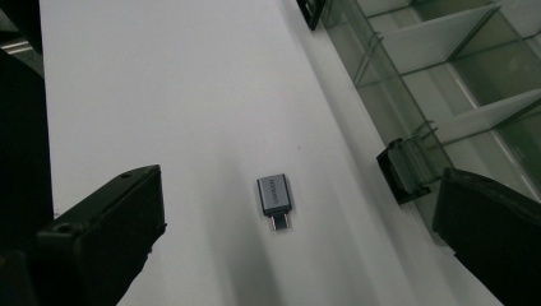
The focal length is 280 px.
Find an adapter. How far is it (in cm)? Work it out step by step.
Position in the image: (273, 190)
Opposite edges: (270, 176), (281, 228)
Size in the image = sqrt((281 - 270)^2 + (228 - 176)^2) = 53 px
Physical size ≈ 2.6 cm
Depth = focal length * physical size / size in the image = 280 * 2.6 / 53 = 13.7 cm
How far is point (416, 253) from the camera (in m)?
0.134
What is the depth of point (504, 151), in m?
0.150
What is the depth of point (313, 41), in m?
0.179
